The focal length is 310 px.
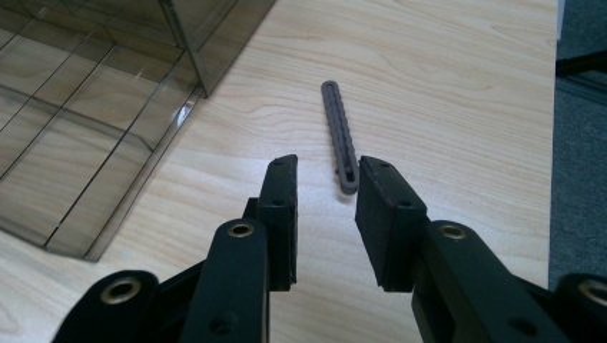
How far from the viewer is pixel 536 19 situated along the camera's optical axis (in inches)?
9.29

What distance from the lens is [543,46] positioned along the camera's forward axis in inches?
8.80

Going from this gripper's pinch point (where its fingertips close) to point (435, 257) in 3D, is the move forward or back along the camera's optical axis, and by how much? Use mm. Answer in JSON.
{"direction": "back", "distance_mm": 48}

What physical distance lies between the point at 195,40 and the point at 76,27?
0.424 feet

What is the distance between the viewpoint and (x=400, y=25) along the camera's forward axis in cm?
23.2

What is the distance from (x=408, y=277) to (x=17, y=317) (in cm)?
17.9

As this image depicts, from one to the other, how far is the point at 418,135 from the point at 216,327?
172 millimetres

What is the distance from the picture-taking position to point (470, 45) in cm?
22.3

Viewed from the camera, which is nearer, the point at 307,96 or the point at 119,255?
the point at 119,255

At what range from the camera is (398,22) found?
23.3 centimetres

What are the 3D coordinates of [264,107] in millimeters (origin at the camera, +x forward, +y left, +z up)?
(198, 25, 40)

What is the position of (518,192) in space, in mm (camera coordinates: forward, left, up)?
(174, -122, -12)

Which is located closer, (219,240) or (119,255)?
(219,240)

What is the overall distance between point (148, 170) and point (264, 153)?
6.7cm

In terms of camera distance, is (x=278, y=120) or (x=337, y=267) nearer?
(x=337, y=267)

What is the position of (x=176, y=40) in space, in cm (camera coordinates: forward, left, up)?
(16.2, 6.6, 6.8)

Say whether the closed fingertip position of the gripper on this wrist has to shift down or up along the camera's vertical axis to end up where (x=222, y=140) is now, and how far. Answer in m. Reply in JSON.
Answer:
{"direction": "up", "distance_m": 0.025}

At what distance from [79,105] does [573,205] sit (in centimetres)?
113.5

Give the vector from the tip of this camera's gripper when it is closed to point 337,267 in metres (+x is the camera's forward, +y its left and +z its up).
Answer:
(0.044, -0.008, -0.042)

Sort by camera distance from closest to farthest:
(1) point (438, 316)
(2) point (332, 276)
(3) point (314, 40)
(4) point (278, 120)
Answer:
1. (1) point (438, 316)
2. (2) point (332, 276)
3. (4) point (278, 120)
4. (3) point (314, 40)

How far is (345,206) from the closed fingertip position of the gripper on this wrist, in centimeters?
6.1

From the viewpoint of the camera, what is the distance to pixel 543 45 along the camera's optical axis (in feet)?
0.737

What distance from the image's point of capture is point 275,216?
7.2cm

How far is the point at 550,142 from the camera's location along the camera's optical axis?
7.41 inches

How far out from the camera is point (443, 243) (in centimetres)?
6.6

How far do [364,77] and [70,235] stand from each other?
0.639 feet

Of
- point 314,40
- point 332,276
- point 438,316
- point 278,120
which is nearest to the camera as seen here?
point 438,316
